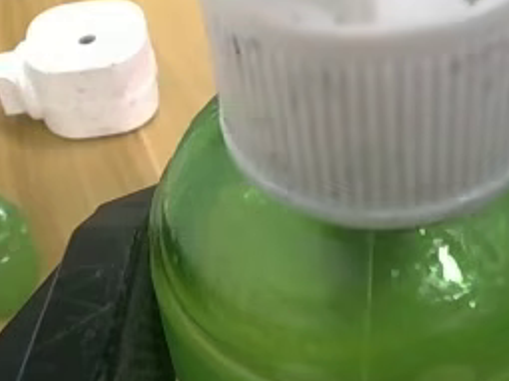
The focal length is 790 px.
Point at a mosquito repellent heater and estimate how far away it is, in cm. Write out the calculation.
Pixel: (78, 66)
Edge pixels: (53, 9), (73, 137)
Size in the image = √((73 - 53)² + (137 - 9)²) = 130 px
Physical size ≈ 6.3 cm
Distance from the camera = focal length · physical size / size in the image = 790 · 6.3 / 130 = 38.3 cm
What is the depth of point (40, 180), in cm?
35.1
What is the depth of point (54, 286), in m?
0.069
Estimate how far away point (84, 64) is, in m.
0.350
